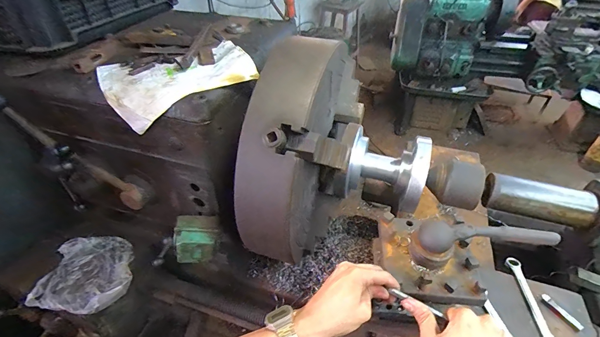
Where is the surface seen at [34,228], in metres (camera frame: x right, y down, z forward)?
(-0.728, 0.163, 0.855)

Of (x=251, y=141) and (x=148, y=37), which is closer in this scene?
(x=251, y=141)

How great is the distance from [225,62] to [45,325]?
82.0cm

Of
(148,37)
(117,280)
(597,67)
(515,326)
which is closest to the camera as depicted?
(515,326)

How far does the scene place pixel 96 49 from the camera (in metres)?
0.672

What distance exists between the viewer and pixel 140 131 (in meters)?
0.604

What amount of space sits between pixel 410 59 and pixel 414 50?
2.64 inches

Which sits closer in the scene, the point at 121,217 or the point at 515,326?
the point at 515,326

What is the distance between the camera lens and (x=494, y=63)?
225.1 centimetres

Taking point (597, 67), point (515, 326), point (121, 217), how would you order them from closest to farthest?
1. point (515, 326)
2. point (121, 217)
3. point (597, 67)

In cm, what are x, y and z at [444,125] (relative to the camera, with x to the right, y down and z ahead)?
(112.6, -33.7, 243.7)

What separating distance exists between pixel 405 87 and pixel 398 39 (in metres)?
0.343

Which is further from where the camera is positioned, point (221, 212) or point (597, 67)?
point (597, 67)

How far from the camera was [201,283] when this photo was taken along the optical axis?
0.847m

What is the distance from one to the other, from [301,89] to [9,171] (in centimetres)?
78.6

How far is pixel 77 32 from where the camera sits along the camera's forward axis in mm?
710

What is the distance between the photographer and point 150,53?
657 millimetres

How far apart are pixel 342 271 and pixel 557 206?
46.5 cm

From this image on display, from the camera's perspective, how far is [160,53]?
656 mm

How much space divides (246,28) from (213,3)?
1.492 metres

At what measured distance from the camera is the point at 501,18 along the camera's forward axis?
6.622ft

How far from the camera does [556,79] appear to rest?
6.367ft

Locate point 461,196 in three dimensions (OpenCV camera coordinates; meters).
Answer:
(0.319, 0.056, 0.616)
